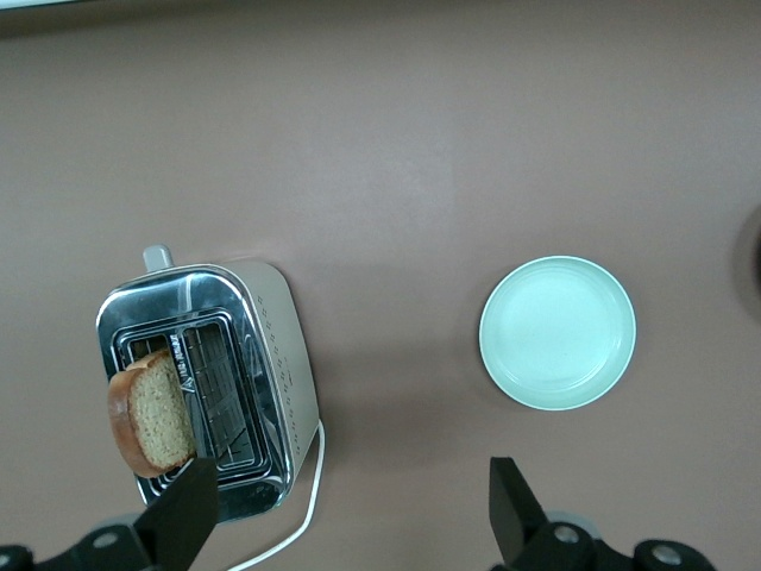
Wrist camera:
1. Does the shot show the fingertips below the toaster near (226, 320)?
yes
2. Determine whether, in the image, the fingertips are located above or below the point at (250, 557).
above
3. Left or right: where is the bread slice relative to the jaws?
left
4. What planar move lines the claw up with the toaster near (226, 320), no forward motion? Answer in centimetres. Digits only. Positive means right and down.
-13.5, -1.2
